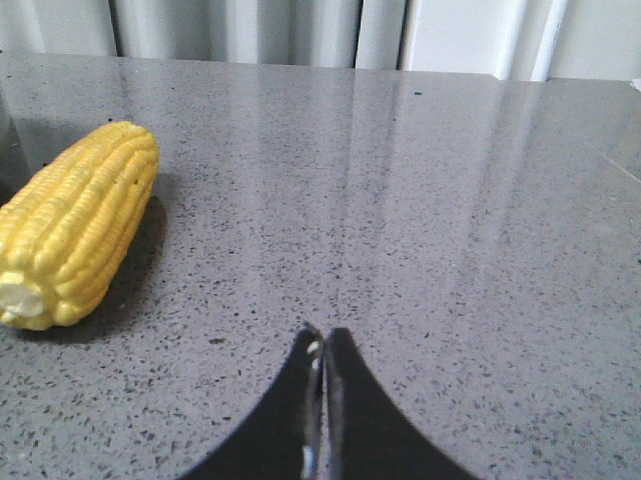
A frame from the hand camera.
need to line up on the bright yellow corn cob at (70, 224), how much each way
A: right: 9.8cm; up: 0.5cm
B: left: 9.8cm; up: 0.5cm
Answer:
B
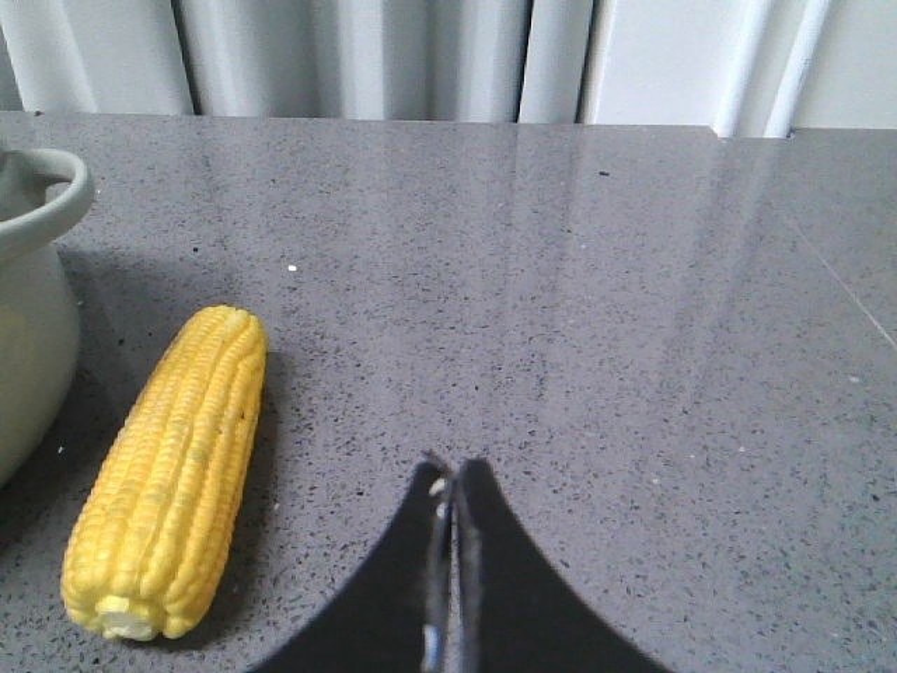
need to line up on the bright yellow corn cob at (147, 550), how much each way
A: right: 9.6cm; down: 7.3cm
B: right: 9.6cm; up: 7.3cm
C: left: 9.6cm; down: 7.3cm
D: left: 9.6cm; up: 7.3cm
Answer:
C
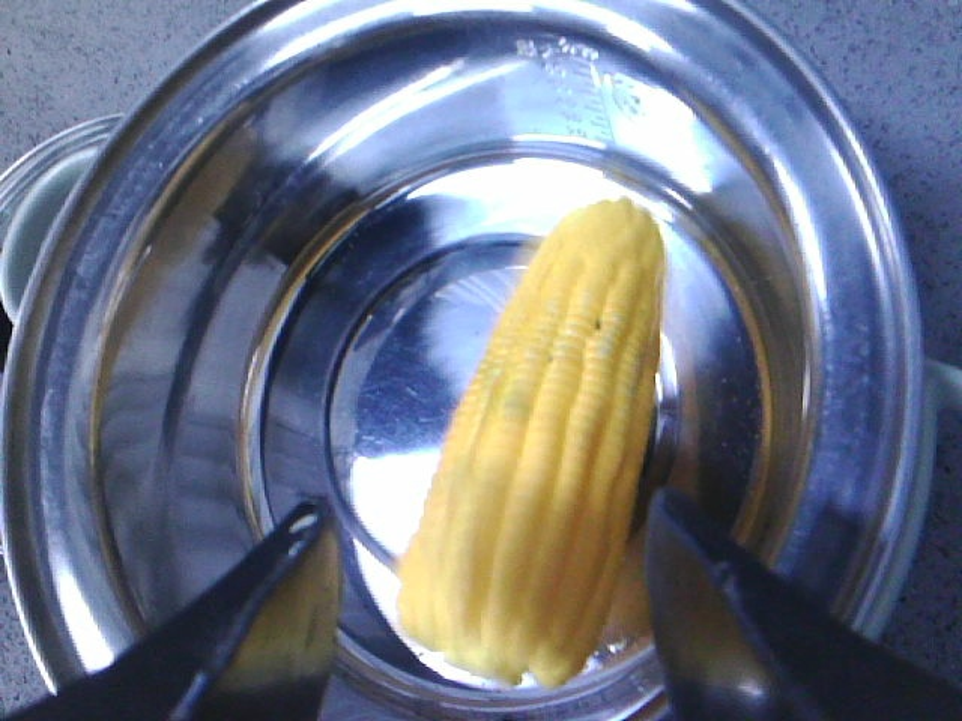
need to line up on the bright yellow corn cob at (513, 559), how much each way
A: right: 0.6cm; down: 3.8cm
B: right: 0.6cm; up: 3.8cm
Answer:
A
